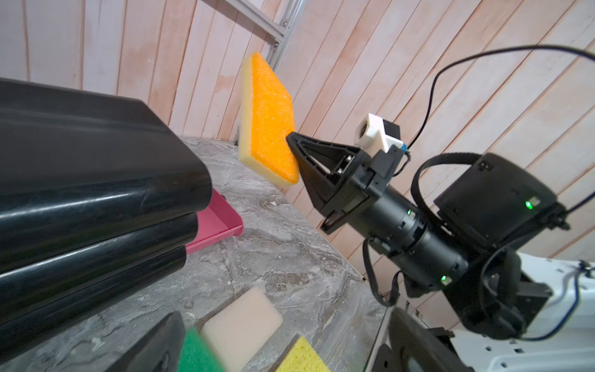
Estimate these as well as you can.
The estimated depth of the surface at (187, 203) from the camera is 23.2 centimeters.
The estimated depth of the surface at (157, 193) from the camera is 20.0 centimeters.
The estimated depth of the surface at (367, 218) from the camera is 20.6 centimeters.
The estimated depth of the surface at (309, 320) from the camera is 39.8 centimeters.
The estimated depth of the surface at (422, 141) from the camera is 58.4 centimeters.
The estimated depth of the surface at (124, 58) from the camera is 48.4 centimeters.
